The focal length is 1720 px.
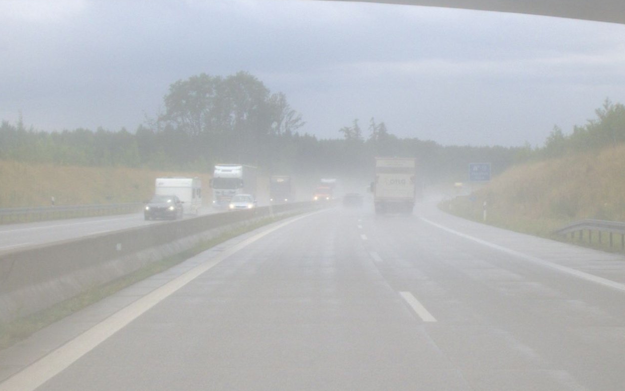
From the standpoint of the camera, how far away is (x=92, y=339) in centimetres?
1725

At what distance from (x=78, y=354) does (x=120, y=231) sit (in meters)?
14.3

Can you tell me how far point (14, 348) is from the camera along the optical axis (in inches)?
641

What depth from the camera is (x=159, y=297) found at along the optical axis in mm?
24099

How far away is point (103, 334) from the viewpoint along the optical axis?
18.1 metres

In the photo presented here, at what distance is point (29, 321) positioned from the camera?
18.0 metres

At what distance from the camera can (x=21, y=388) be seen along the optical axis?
42.8 feet

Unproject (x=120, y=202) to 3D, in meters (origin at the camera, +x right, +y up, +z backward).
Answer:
(-3.36, -0.12, -30.18)

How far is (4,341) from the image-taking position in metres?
15.9

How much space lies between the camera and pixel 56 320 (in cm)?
1962

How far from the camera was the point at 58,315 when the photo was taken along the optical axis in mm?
20311

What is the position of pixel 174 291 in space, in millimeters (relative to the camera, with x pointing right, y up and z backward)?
(-2058, -1423, -25679)

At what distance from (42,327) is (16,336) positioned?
4.72ft

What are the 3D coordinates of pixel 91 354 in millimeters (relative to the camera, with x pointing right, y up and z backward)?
(-2043, -1455, -15927)
